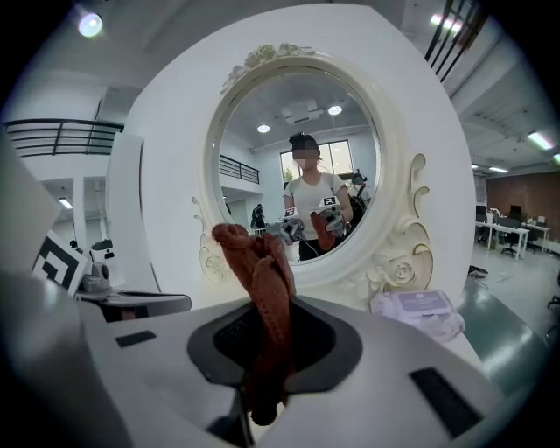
Camera distance of the surface at <388, 253>?
Answer:
roughly 8 inches
Find the depth of the surface at <382, 153>.
Answer:
roughly 8 inches
Give the pixel coordinates of a dark red cloth. If it isn't there, say "unknown".
Answer:
<261, 284>
